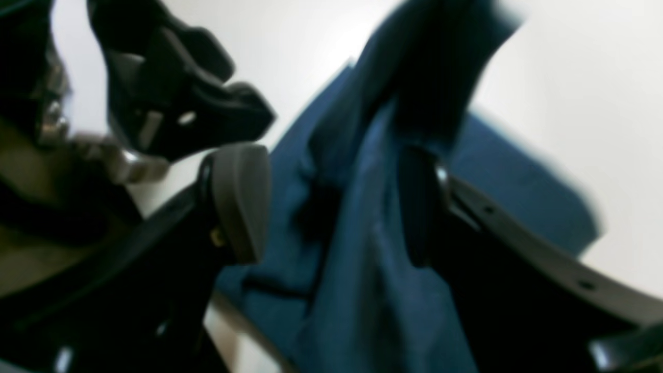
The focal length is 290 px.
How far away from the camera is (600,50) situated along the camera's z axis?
25.1cm

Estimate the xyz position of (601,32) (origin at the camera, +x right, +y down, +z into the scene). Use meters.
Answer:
(0.247, -0.141, 0.256)

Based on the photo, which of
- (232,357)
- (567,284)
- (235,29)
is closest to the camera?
(567,284)

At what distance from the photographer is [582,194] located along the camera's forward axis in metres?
0.217

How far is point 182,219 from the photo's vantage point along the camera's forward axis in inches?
2.85

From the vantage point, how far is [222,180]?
0.079 metres

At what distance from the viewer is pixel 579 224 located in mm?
211

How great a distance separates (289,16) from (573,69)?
24.7 cm

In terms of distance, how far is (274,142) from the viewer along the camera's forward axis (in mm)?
209

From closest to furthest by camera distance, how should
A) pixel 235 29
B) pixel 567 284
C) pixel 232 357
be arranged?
pixel 567 284
pixel 232 357
pixel 235 29

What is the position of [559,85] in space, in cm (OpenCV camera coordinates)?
(19.3, -8.6, 23.9)

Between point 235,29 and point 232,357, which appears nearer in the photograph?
point 232,357

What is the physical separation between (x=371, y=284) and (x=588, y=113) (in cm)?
23.0

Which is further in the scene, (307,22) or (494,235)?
(307,22)

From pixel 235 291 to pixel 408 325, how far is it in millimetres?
115

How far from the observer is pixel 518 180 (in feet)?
0.715

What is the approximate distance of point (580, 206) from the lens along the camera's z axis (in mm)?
215

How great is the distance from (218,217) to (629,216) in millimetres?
296

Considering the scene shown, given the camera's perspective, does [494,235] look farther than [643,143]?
No

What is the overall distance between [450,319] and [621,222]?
0.157 m

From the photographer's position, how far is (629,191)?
22.1 cm

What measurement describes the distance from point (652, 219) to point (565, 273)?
0.862 feet

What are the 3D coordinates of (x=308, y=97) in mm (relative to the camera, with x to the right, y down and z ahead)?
(-17, -68, 219)
